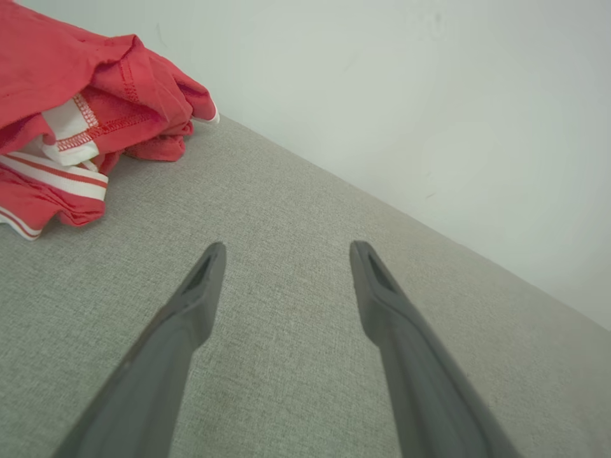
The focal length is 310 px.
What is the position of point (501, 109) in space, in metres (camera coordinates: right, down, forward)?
(0.337, -0.205, 0.555)

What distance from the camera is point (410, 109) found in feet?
1.876

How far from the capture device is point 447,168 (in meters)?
0.619

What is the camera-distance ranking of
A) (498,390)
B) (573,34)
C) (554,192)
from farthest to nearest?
1. (554,192)
2. (573,34)
3. (498,390)

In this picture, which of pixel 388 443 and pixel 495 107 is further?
pixel 495 107

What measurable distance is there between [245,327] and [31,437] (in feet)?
0.397

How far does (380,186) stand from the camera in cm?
65.0

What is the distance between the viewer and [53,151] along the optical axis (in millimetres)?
159

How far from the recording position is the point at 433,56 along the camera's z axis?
528 mm

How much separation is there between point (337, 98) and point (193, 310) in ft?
1.858

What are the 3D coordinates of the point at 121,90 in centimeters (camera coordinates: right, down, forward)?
(-11.6, -8.8, 18.8)

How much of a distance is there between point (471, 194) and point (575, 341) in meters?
0.310

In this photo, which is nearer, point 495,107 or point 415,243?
point 415,243

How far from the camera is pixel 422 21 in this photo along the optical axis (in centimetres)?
50.5

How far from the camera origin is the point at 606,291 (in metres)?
0.711

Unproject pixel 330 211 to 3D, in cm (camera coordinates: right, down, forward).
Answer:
(2.9, -2.0, 36.7)

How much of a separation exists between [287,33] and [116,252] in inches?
19.26

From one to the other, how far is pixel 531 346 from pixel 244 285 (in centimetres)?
33.9

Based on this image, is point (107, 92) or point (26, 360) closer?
point (26, 360)

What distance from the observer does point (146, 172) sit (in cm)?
26.6

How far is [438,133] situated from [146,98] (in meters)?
0.531

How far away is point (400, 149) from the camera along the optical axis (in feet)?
1.998

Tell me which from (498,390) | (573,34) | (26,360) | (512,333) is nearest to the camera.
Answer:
(26,360)
